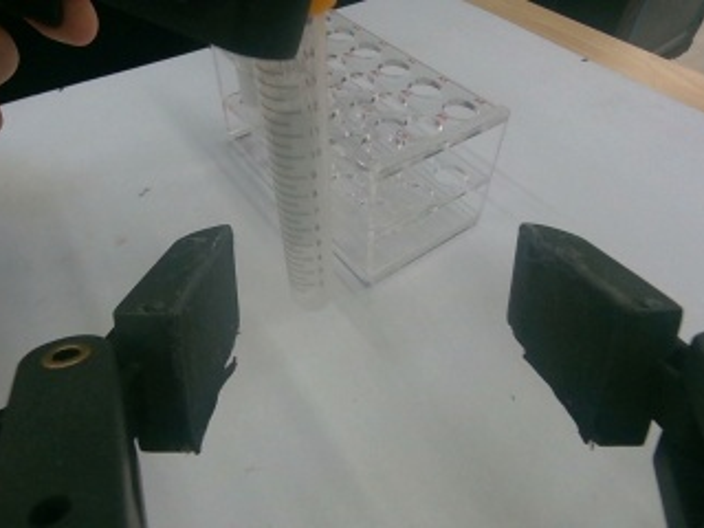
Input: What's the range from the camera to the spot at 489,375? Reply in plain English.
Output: That's 21.4 centimeters.
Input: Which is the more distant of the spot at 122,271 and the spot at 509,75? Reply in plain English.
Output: That would be the spot at 509,75.
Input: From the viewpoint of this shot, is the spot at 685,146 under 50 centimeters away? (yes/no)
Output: yes
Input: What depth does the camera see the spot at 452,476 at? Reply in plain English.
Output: The depth is 18.5 centimeters.
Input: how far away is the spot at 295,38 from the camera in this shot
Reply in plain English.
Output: Roughly 9.2 centimeters.
